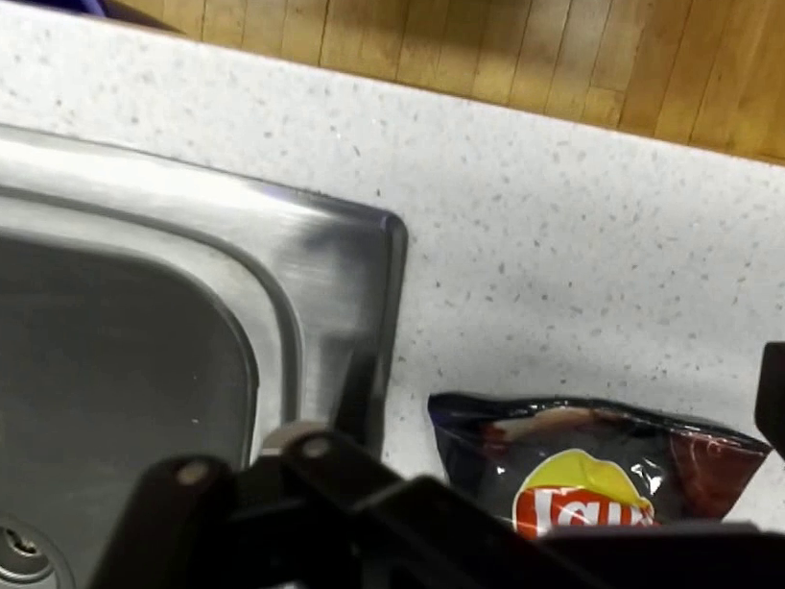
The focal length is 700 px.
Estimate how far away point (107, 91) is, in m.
0.235
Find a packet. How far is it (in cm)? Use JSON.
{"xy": [561, 461], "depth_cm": 25.0}
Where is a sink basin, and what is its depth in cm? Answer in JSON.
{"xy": [101, 305], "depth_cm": 39.1}
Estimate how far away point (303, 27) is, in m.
1.062
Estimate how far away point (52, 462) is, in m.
0.429
